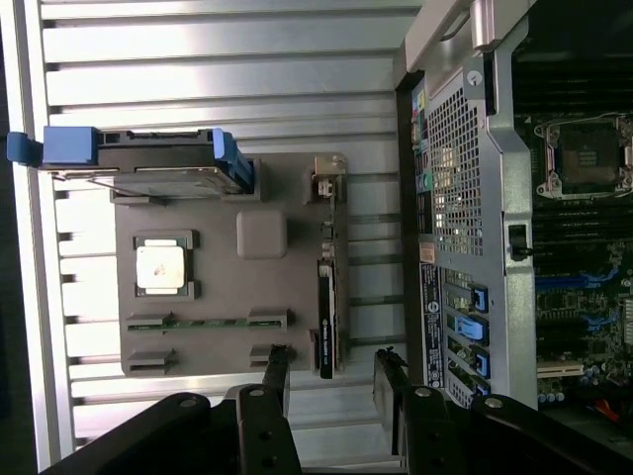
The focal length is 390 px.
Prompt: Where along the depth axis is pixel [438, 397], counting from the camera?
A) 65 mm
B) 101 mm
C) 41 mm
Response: B) 101 mm

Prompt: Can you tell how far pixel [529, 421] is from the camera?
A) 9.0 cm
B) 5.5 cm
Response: A) 9.0 cm

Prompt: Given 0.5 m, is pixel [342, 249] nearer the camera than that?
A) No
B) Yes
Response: B) Yes

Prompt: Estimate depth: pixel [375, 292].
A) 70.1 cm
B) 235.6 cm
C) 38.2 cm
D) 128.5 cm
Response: C) 38.2 cm

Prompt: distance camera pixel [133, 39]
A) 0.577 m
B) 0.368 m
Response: B) 0.368 m

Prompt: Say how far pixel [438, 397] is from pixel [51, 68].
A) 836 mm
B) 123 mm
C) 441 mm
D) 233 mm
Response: C) 441 mm

